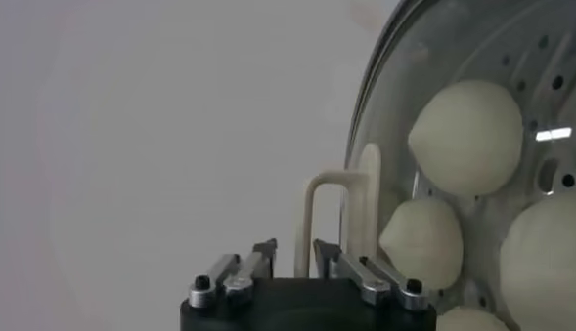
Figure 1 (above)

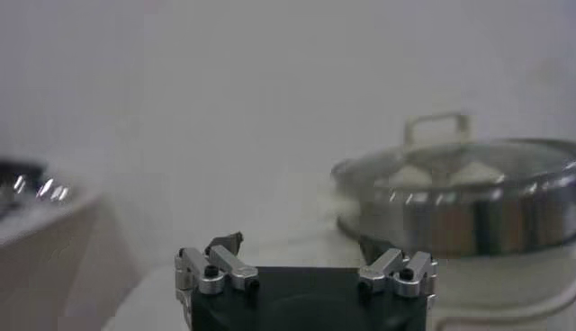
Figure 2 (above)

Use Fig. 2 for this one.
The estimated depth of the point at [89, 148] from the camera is 686 millimetres.
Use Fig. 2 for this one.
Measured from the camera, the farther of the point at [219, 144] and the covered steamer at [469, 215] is the point at [219, 144].
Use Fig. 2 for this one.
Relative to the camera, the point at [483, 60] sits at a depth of 728 millimetres.
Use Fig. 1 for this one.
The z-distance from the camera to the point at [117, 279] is 492 millimetres.
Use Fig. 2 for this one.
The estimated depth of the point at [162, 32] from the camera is 666 millimetres.
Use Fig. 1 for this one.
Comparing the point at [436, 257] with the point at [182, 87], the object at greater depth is the point at [182, 87].
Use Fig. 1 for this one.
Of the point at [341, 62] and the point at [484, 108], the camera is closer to the point at [484, 108].
